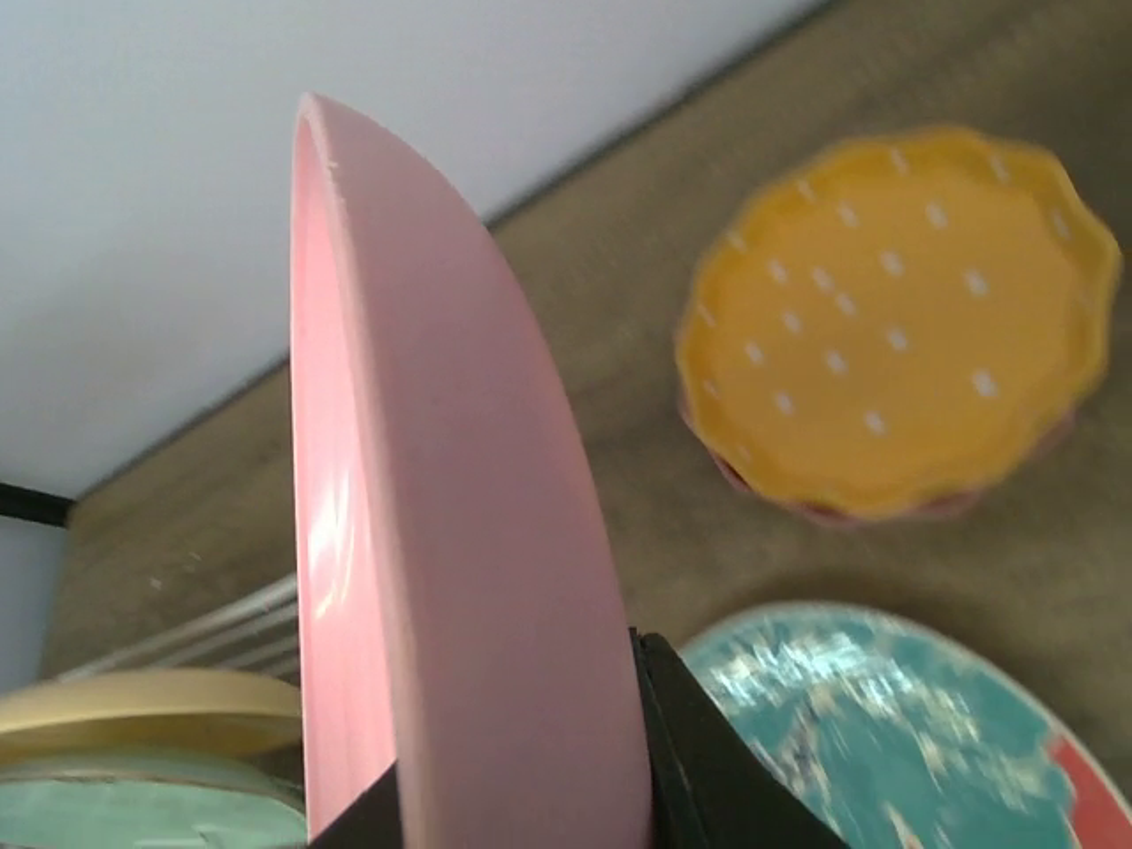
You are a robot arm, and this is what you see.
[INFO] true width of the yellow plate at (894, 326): 0.193 m
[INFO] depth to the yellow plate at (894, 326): 0.331 m
